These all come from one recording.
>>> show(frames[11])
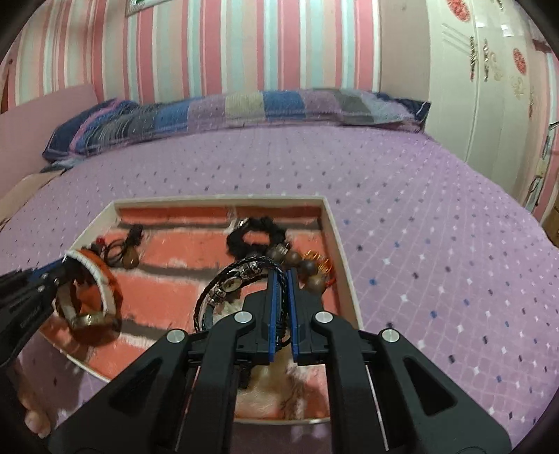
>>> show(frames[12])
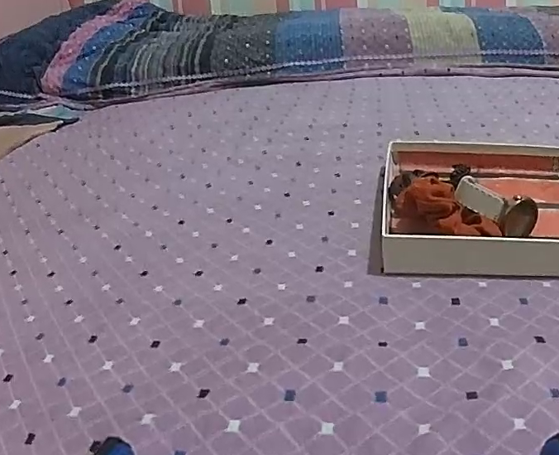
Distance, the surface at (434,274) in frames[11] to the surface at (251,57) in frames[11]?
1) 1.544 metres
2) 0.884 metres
1
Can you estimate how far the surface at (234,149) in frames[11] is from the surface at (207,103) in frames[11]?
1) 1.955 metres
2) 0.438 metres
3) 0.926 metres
2
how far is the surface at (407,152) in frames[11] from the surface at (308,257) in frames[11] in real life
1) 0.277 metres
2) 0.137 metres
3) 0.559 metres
3
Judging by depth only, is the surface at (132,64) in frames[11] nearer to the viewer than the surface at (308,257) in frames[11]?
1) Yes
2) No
2
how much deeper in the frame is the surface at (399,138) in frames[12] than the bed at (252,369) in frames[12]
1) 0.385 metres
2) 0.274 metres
1
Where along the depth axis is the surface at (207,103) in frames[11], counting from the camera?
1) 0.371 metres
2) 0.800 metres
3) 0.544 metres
2
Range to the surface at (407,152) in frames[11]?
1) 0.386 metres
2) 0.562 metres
2
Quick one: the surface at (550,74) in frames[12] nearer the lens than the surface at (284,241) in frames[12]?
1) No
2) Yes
1
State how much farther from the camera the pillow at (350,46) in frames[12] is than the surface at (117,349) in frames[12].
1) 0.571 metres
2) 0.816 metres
2
